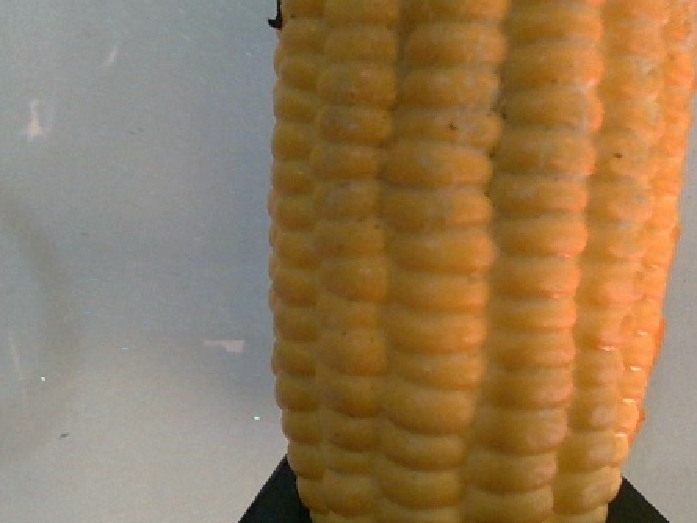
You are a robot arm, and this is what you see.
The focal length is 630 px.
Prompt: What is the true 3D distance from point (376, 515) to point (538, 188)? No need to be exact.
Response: 0.04 metres or so.

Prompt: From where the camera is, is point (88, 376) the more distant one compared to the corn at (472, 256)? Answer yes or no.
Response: yes

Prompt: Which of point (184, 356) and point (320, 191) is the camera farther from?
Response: I think point (184, 356).

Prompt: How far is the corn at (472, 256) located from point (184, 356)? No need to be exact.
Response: Straight line: 0.09 metres.

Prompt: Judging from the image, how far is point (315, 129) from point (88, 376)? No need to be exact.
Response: They're about 0.09 metres apart.

